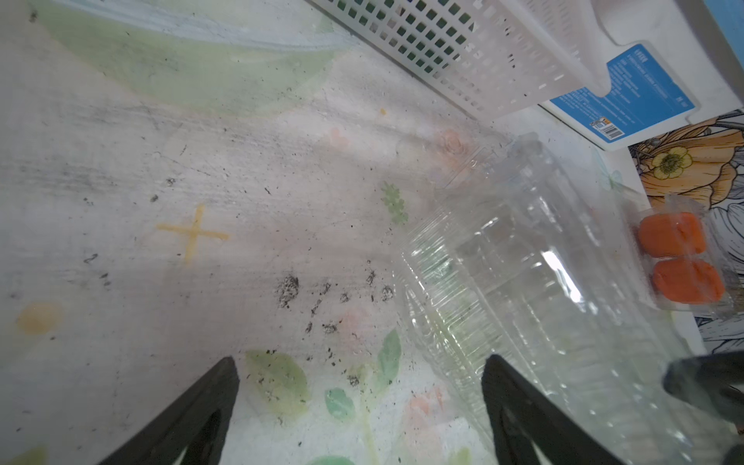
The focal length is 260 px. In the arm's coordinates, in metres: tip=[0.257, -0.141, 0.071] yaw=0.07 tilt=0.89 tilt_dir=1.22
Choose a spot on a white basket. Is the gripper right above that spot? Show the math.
White basket: at (502, 54)
Where the gripper would land: (311, 352)
Offset right in the picture ≈ 0.126 m
Offset up in the picture ≈ 0.209 m
Picture right, in the arm's axes = (cos(yaw), sin(yaw)) = (cos(0.07), sin(0.07)) = (0.998, 0.070)
Picture up, in the arm's axes = (-sin(yaw), cos(yaw)) = (-0.070, 0.998)
Move = offset right × picture right + offset up × picture up = 0.126 × (0.998, 0.070) + 0.209 × (-0.070, 0.998) = (0.111, 0.217) m
Goal = tip + move = (0.257, -0.141) + (0.111, 0.217) = (0.368, 0.076) m
Length of the move = √(0.111² + 0.217²) = 0.244 m
Lined up (within 0.02 m)? 0.244 ≥ 0.02, so no
